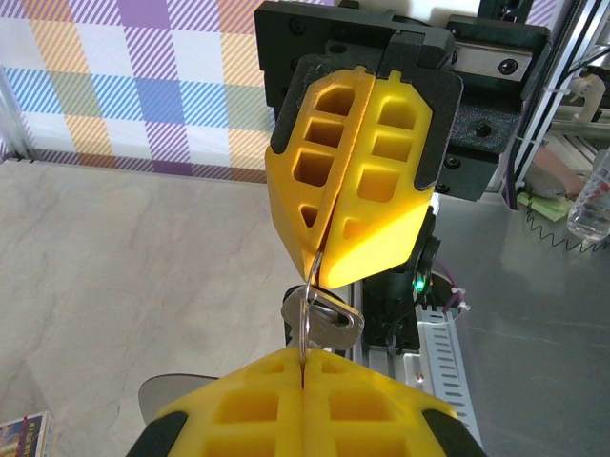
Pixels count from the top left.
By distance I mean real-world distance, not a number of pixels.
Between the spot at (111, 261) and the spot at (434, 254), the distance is 45.3 centimetres.
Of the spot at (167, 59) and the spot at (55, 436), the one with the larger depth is the spot at (167, 59).
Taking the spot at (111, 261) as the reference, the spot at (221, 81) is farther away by 14.3 centimetres.
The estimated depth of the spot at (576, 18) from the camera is 54.4 centimetres.
